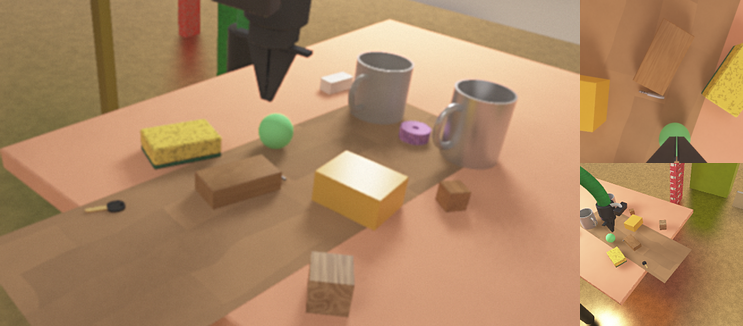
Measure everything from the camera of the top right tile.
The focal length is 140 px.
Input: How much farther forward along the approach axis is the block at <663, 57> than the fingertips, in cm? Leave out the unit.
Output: 5.3
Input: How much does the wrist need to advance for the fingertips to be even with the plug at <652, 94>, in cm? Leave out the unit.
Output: 7.1
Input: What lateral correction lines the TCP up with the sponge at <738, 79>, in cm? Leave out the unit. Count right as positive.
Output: +8.4
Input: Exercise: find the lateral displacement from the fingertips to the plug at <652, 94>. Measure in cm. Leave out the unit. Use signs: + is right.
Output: -3.7
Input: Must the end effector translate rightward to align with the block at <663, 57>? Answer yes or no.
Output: no
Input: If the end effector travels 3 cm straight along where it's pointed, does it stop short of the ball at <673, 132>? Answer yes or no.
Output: yes
